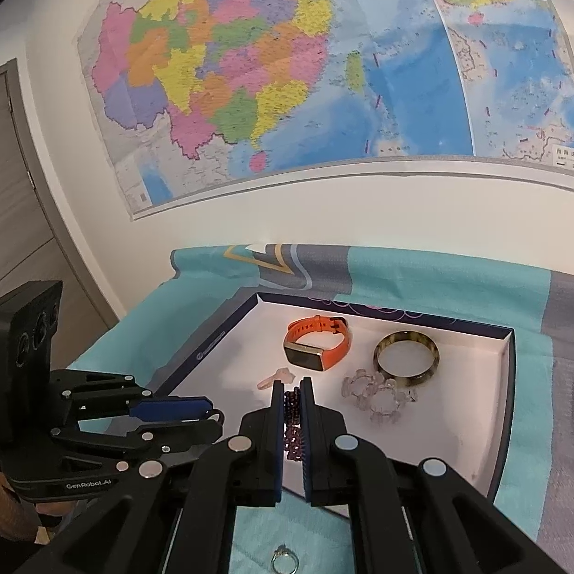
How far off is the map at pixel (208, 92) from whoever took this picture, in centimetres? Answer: 30.7
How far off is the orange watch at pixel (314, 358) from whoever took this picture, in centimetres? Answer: 25.7
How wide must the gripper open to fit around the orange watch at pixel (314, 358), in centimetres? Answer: 6.8
